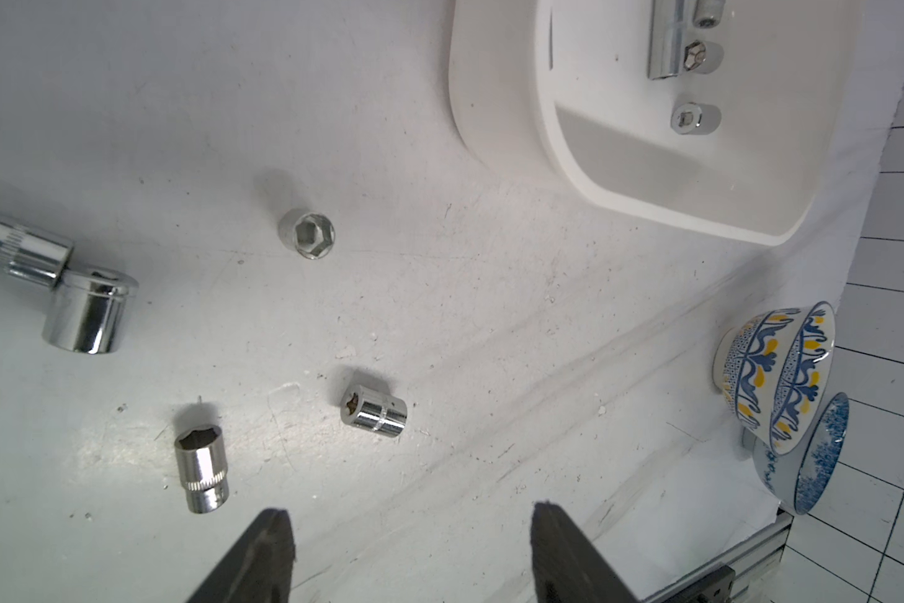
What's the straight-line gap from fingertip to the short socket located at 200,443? 8.6 centimeters
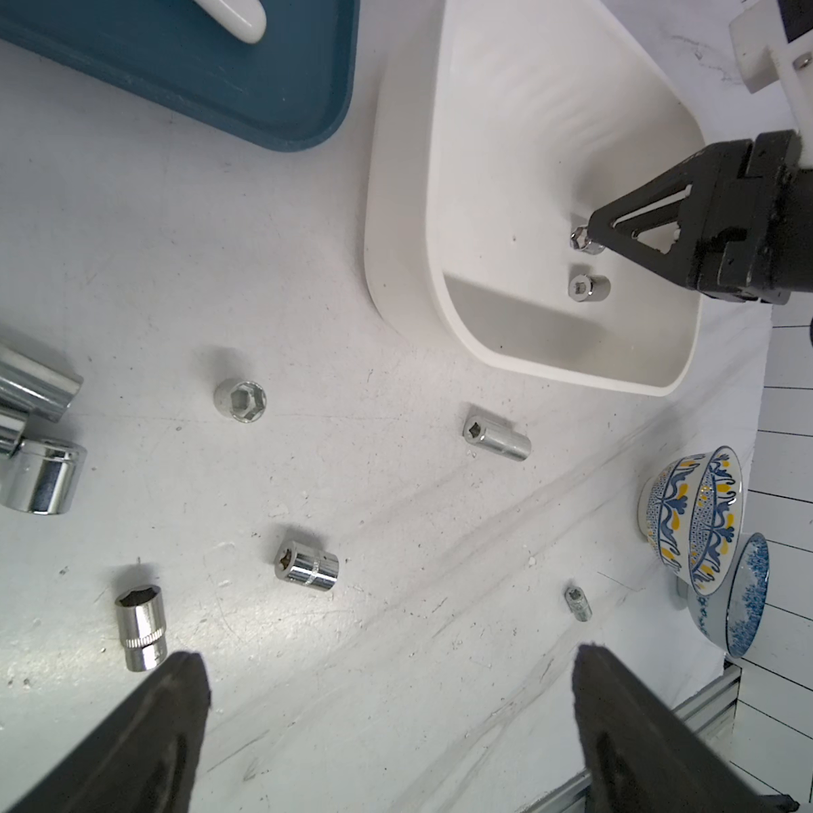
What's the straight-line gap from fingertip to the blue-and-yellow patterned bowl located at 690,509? 37.1 centimeters
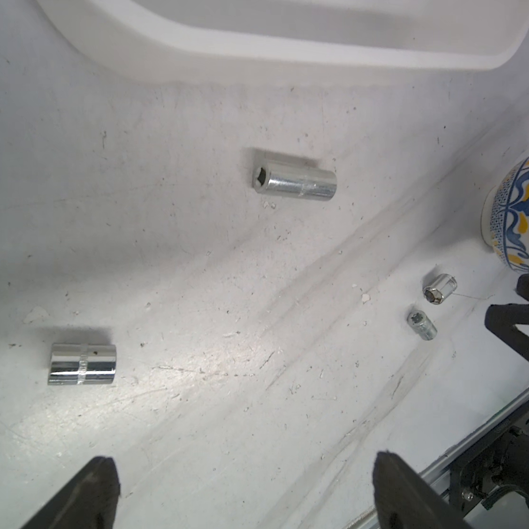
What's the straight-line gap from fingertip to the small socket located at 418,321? 23.1 centimeters
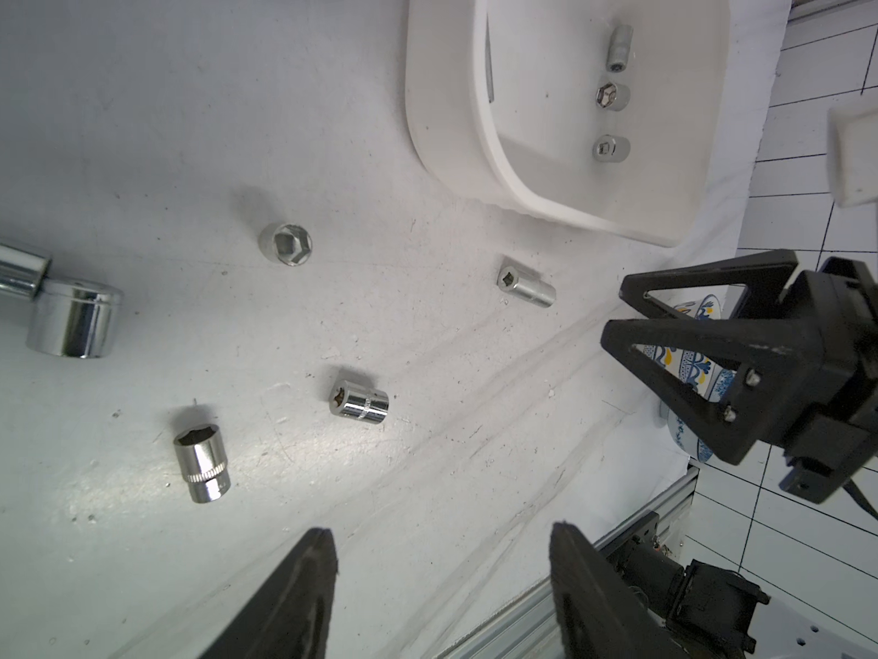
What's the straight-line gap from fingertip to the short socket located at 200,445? 9.9 centimeters
